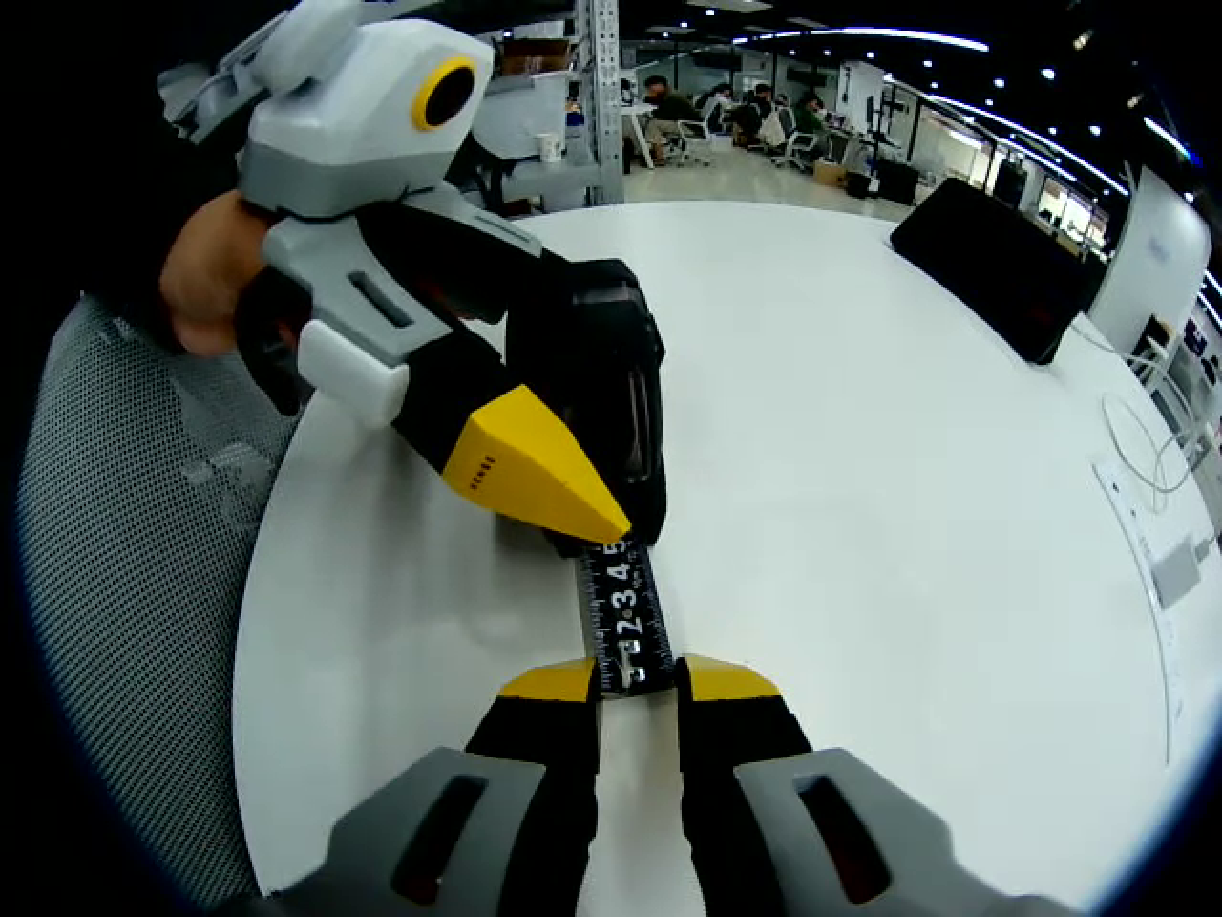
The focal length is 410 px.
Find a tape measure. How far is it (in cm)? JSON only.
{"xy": [617, 591], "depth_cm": 12.4}
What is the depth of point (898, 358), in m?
0.212
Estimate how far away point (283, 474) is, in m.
0.179
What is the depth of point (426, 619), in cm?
13.1
